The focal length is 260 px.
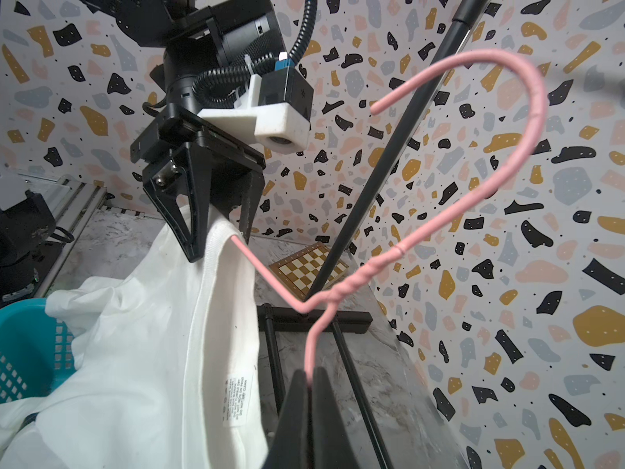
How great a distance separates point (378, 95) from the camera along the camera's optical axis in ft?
2.357

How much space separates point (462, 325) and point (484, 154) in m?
0.358

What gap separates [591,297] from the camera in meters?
0.415

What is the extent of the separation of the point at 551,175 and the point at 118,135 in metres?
0.896

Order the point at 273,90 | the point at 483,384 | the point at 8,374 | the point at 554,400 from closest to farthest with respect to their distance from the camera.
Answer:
the point at 273,90 < the point at 8,374 < the point at 554,400 < the point at 483,384

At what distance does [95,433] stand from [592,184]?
0.703 m

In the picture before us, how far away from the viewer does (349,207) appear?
0.908m

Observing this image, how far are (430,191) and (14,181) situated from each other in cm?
78.4

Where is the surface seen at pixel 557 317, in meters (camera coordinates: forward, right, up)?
(0.446, 0.412, -0.130)

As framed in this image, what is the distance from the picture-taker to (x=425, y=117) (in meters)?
0.747

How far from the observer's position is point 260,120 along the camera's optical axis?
7.68 inches

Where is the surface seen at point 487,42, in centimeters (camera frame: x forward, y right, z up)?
(61.7, 41.1, 42.0)

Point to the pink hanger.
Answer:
(367, 275)

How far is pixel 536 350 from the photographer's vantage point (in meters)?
0.464

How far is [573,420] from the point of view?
412 mm

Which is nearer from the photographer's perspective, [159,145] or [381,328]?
[159,145]

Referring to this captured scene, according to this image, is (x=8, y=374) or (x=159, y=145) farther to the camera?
(x=8, y=374)

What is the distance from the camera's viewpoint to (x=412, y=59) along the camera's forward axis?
27.03 inches
